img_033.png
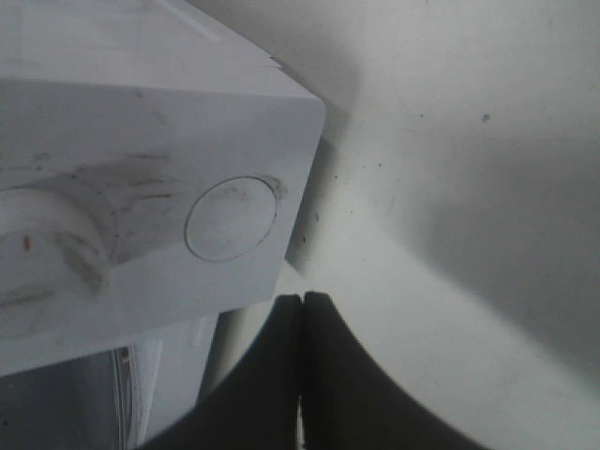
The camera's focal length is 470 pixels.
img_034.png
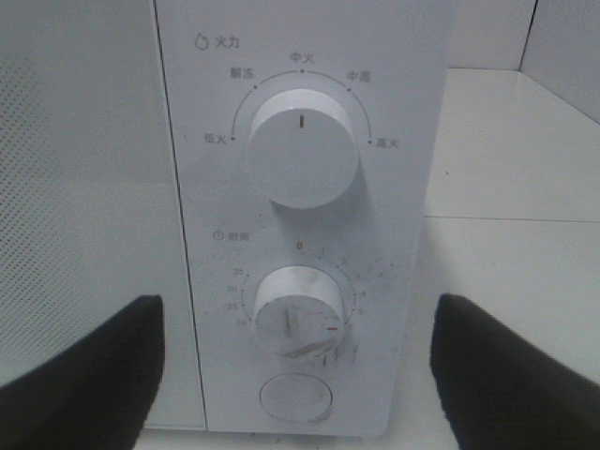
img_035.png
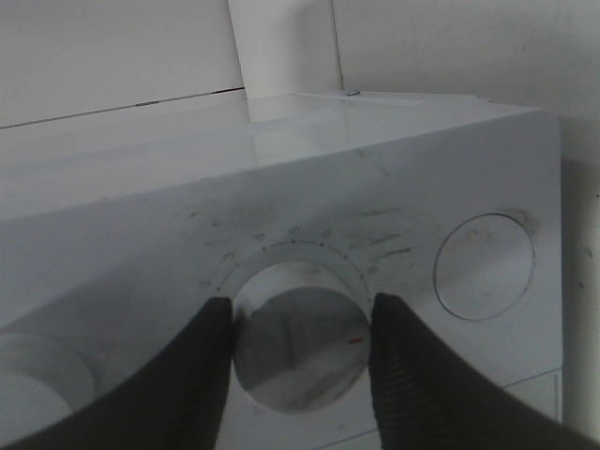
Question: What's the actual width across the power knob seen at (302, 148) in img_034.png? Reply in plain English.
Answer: That'd be about 3.5 centimetres.

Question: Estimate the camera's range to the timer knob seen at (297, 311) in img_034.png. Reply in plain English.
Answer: It's roughly 18.3 centimetres from the lens.

